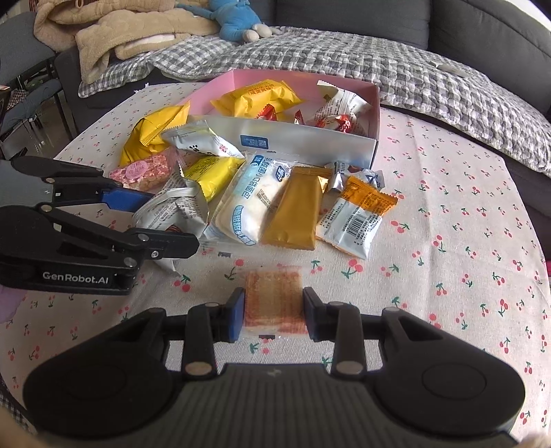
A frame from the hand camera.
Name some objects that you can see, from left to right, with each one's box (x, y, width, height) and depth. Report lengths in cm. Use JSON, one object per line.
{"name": "checkered blanket", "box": [79, 27, 472, 150], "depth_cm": 31.2}
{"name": "yellow snack packet", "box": [119, 102, 71, 65], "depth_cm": 21.7}
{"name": "pink box", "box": [182, 69, 198, 98], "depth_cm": 24.1}
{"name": "yellow snack packet", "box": [184, 156, 61, 46], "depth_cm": 22.1}
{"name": "white bread packet", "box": [204, 154, 88, 92], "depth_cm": 18.7}
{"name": "yellow snack packet", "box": [211, 79, 92, 40], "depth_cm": 29.7}
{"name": "gold snack packet", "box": [261, 166, 71, 84], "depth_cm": 19.6}
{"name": "yellow snack packet", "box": [316, 176, 81, 83], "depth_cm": 19.5}

